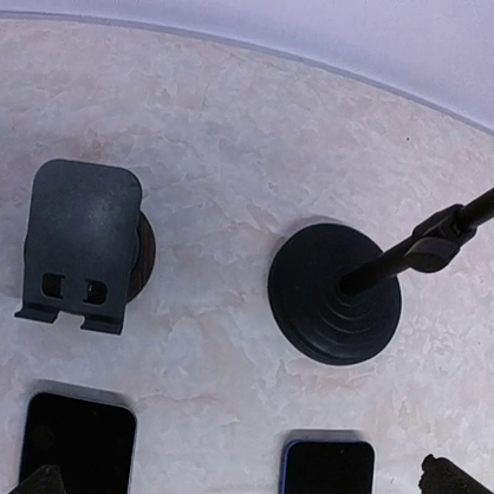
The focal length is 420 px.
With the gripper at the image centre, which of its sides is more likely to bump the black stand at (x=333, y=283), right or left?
right

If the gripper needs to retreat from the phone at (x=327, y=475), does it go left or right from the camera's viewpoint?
left

